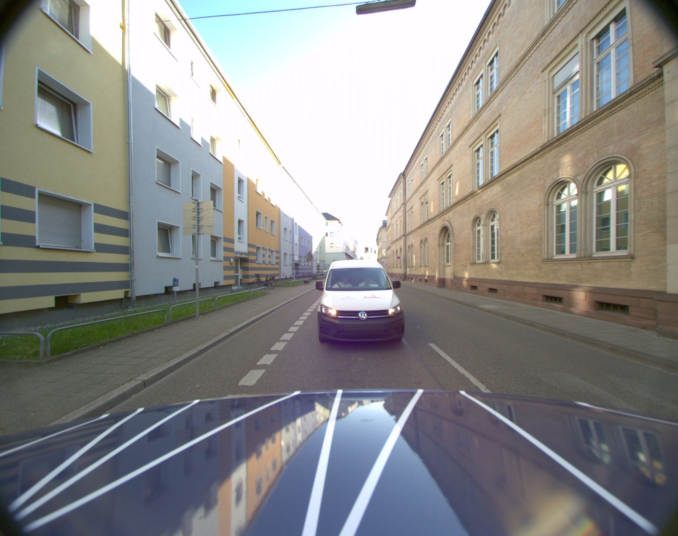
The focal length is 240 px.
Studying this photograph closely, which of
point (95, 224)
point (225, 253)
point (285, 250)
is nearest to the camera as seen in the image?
point (95, 224)

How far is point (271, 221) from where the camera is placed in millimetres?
22106

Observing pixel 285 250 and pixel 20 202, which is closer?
pixel 20 202

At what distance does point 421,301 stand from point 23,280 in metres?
13.4

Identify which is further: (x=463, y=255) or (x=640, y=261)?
(x=463, y=255)

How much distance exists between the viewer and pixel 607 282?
658 cm

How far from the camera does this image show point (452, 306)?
36.2ft

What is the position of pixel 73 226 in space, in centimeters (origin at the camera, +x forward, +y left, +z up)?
(646, 724, 120)

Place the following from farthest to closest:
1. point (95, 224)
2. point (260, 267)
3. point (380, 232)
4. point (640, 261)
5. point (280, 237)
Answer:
point (380, 232) → point (280, 237) → point (260, 267) → point (95, 224) → point (640, 261)

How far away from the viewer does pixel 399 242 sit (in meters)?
34.2

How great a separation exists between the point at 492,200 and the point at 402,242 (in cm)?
2013

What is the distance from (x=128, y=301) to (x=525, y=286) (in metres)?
14.6

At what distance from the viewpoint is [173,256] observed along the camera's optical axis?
10.1m

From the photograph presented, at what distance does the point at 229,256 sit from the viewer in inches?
560

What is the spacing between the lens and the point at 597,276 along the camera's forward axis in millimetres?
6849

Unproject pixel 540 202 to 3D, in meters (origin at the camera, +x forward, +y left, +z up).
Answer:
(8.91, -7.50, 2.56)

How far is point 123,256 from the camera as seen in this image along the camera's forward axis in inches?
300

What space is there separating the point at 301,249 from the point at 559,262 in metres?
27.1

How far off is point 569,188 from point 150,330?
13267mm

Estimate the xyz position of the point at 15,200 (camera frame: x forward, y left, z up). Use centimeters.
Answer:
(509, 695, 149)

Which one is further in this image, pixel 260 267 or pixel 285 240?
pixel 285 240

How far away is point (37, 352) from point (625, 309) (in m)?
12.6

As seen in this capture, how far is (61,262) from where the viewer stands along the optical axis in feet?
19.5
